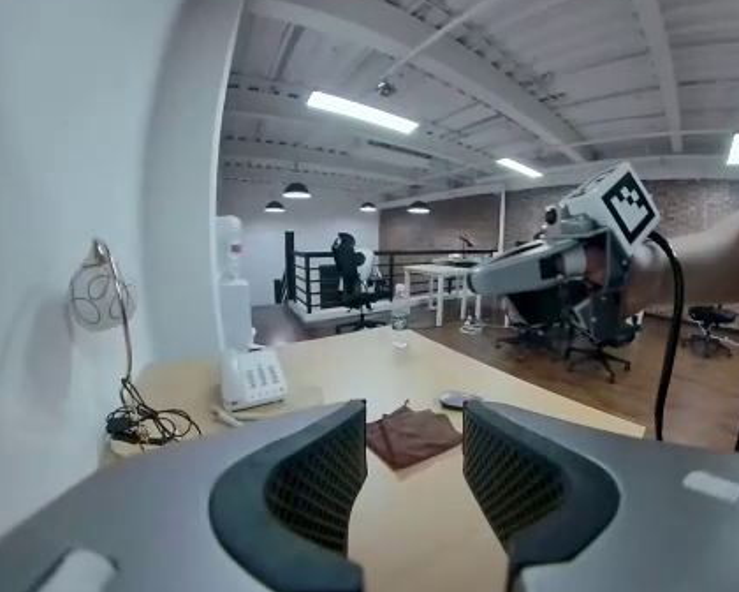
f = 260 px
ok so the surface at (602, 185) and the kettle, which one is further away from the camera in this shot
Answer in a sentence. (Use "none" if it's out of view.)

none

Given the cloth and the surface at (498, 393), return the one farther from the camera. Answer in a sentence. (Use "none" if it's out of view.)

Seen from the camera, of the cloth and the surface at (498, 393) the further one is the surface at (498, 393).

